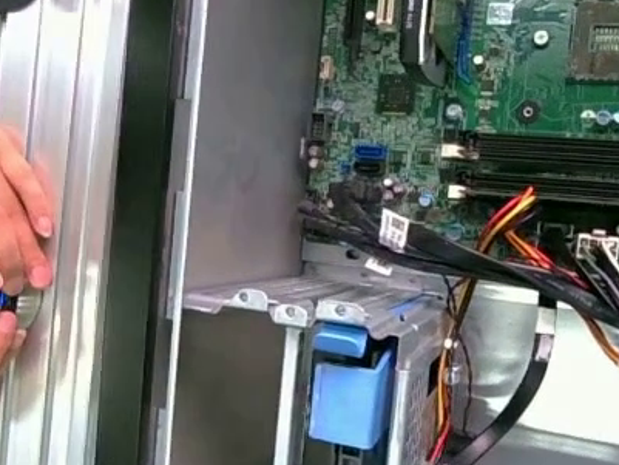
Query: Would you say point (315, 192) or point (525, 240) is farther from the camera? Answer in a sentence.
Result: Of the two, point (315, 192) and point (525, 240), the farther is point (315, 192).
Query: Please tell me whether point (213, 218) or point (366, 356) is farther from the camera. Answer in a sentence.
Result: Checking point (213, 218) against point (366, 356), the farther from the camera turns out to be point (213, 218).
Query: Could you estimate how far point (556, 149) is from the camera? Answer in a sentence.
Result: The camera sees point (556, 149) at a depth of 11.9 inches.
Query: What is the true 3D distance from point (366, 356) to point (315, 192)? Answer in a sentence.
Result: The segment joining point (366, 356) and point (315, 192) has a length of 6.2 inches.
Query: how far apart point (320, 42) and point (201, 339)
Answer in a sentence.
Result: The distance of point (320, 42) from point (201, 339) is about 7.3 inches.
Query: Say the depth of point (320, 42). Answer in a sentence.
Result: The camera's distance to point (320, 42) comes out to 14.1 inches.
